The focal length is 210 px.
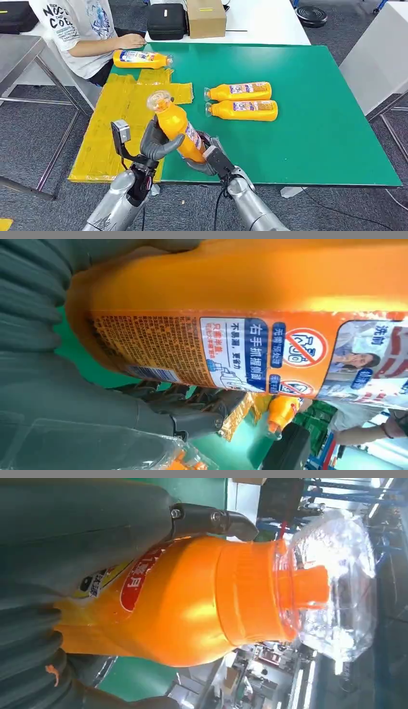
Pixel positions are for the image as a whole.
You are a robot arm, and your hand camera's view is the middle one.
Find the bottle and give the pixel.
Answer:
[251,297]

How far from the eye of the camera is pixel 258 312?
0.076 meters
